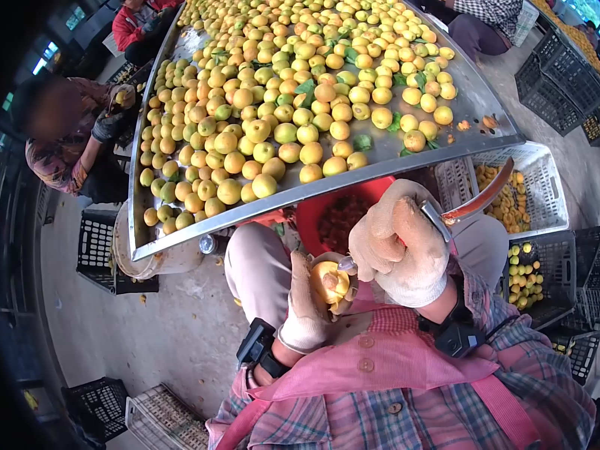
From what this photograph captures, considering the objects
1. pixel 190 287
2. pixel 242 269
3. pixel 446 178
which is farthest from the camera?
pixel 190 287

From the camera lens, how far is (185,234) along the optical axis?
44.6 centimetres

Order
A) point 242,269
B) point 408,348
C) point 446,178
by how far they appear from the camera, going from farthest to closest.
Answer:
point 446,178 > point 242,269 > point 408,348

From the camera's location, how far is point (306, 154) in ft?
1.447

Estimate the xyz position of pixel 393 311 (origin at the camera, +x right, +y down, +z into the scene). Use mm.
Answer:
(137, 131, 309)

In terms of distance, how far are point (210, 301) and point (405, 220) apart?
92.3 cm

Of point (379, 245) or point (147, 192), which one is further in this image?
point (147, 192)

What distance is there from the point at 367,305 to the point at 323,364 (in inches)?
6.40

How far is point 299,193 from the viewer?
409 mm

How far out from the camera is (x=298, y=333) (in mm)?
253

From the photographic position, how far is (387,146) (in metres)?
0.454

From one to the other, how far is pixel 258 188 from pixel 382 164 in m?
0.237

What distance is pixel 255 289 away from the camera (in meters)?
0.415

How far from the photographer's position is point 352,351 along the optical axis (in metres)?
0.205

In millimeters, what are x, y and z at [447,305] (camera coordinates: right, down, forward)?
(145, 82, 187)

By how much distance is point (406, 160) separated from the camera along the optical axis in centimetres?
39.4

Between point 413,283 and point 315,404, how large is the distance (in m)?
0.156

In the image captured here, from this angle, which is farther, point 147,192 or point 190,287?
point 190,287

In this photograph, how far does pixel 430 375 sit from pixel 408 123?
469 mm

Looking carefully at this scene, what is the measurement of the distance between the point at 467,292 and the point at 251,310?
368 mm

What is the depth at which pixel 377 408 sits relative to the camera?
6.20 inches

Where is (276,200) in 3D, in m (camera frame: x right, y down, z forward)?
(-0.044, -0.044, 0.416)

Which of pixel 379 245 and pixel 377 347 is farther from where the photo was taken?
pixel 377 347
